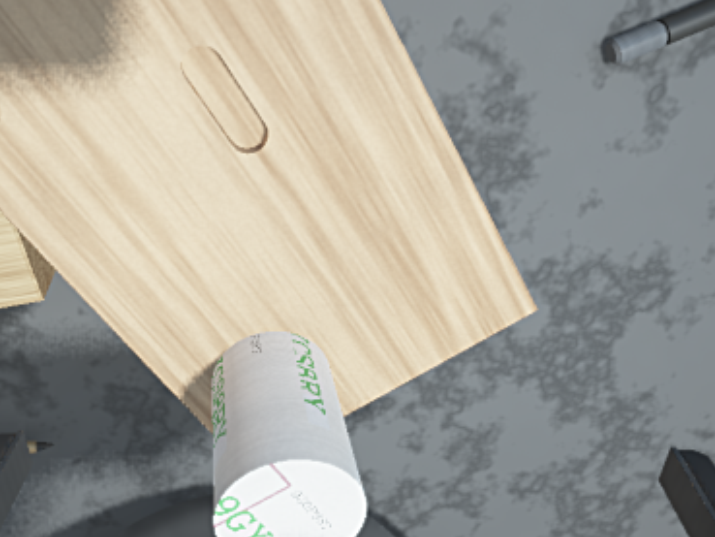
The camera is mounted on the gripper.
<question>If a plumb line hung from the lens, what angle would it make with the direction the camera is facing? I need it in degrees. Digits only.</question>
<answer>31</answer>
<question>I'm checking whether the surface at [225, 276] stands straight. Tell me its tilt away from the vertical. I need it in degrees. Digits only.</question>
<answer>90</answer>
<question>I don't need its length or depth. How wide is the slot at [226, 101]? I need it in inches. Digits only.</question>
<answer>0.3</answer>
